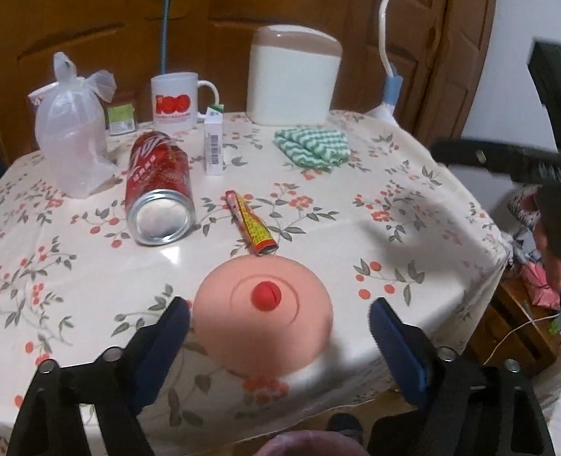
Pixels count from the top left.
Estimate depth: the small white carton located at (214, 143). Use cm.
around 26.8 cm

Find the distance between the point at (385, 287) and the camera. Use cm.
around 20.0 cm

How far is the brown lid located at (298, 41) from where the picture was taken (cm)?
around 34.2 cm

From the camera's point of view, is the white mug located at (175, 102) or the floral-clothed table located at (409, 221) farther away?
the white mug

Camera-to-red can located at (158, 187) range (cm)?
around 17.5 cm

